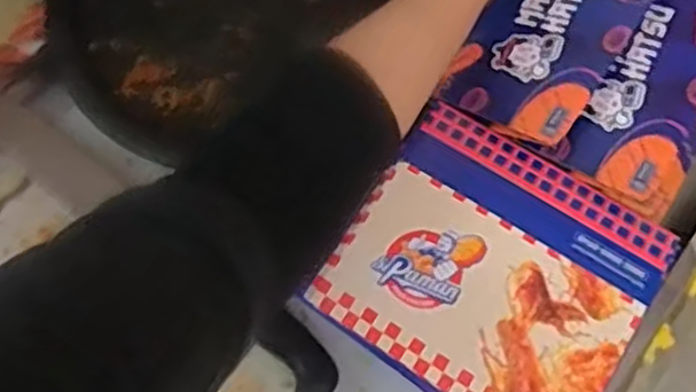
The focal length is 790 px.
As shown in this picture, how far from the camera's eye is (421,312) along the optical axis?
0.49 meters

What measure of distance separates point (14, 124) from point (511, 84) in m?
0.40

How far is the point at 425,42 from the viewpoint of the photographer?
47.5cm

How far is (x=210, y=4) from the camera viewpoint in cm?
63.1

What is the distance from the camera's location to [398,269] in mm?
499

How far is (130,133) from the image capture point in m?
0.59

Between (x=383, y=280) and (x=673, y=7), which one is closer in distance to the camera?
(x=383, y=280)

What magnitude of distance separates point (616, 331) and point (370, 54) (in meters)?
0.22

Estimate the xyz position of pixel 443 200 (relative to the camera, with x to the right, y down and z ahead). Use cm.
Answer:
(6.0, 0.2, 51.3)

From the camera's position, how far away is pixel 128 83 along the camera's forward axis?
60.2 cm

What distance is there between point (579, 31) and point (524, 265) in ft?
0.54

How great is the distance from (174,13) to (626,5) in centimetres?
34.0

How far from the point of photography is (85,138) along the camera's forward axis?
63.2cm

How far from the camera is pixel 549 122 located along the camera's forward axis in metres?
0.51

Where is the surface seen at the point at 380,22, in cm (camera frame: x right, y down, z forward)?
(1.8, -10.3, 46.5)

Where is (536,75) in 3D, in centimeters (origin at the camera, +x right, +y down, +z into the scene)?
(12.4, -8.1, 53.1)

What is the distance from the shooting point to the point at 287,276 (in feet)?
1.25

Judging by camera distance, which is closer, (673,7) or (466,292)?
(466,292)

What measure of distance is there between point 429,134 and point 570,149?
93 millimetres

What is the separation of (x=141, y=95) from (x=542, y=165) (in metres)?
0.30
